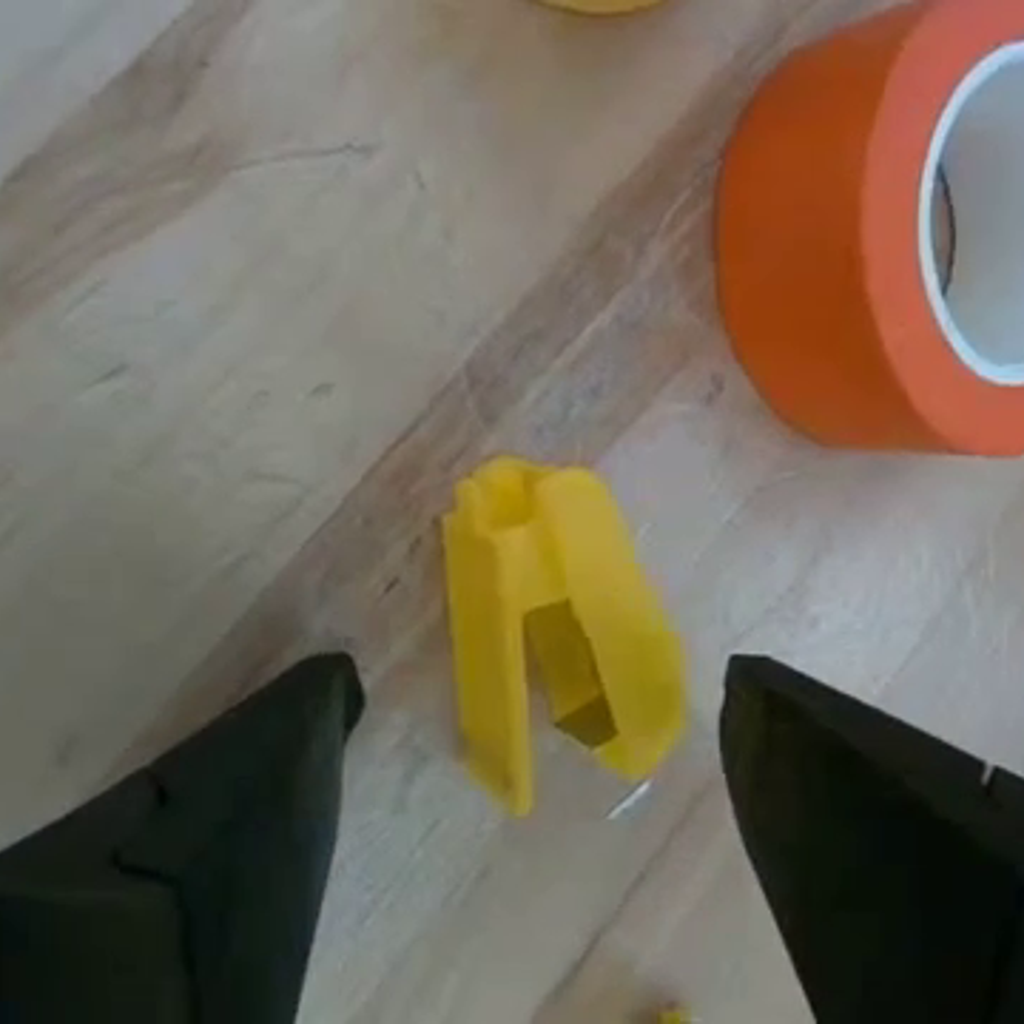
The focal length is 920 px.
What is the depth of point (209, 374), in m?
0.10
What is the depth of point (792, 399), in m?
0.13
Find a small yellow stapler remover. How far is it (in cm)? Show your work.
Location: (547, 578)
Edges: (452, 642), (667, 622)
Span in pixels = √((667 − 452)² + (642 − 622)²) = 216 px
True span ≈ 2.5 cm
Distance = focal length × true span ÷ span in pixels = 920 × 2.5 ÷ 216 = 10.6 cm
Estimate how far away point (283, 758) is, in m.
0.08
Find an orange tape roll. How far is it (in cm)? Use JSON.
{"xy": [988, 294], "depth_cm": 13.1}
